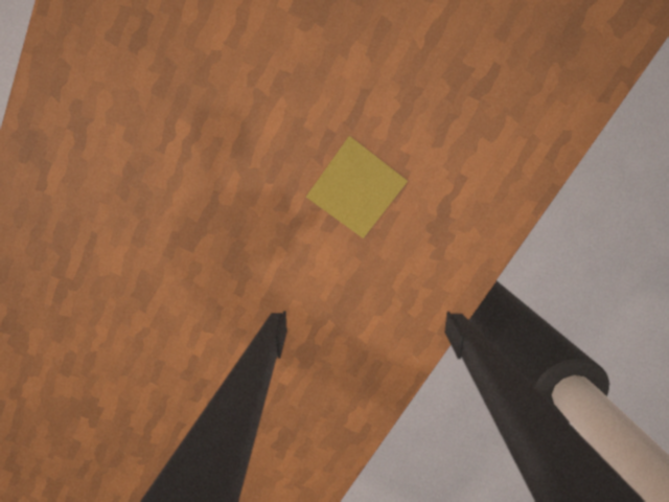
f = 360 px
Prompt: Give the 3D distance separating the spot at pixel (272, 16) and the tile at (356, 187).
A. 0.179 m
B. 0.083 m
C. 0.262 m
D. 0.122 m
Response: A.

Prompt: Which one is farther, camera-wise: the spot at pixel (572, 322) or the tile at (356, 187)?
A. the tile at (356, 187)
B. the spot at pixel (572, 322)
Response: B.

Prompt: Give me the depth of the spot at pixel (287, 121).
A. 0.551 m
B. 0.828 m
C. 1.246 m
D. 0.366 m
Response: D.

Prompt: Quick check: how far is the spot at pixel (458, 286) from the spot at pixel (622, 208)?
A. 2.193 m
B. 0.290 m
C. 1.117 m
D. 0.569 m
Response: C.

Prompt: What's the z-distance of the spot at pixel (319, 343) from the camera?
A. 1.651 m
B. 0.224 m
C. 0.436 m
D. 0.848 m
Response: C.

